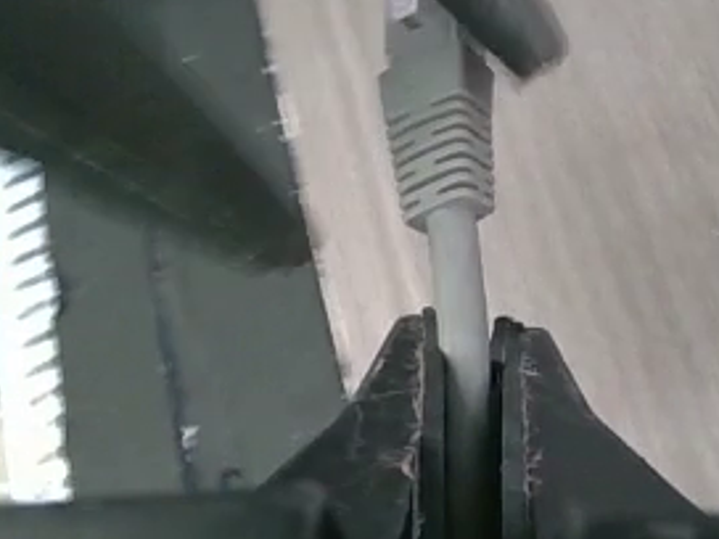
**Question:** Does the camera see pixel (x=54, y=231) from a shorter distance than pixel (x=426, y=27)? Write 1 for yes and 0 for no.
**Answer:** 0

**Question:** Does the camera see pixel (x=159, y=265) from a shorter distance than pixel (x=99, y=101)? Write 1 for yes and 0 for no.
**Answer:** 0

**Question:** Does the camera see pixel (x=574, y=358) from a shorter distance than pixel (x=88, y=27)? Write 1 for yes and 0 for no.
**Answer:** 0

**Question:** I'd like the distance from the camera to pixel (x=80, y=170).
**Answer:** 116 mm

**Question:** Can you estimate how far pixel (x=99, y=101) is from pixel (x=54, y=231)?
**Answer:** 298 mm

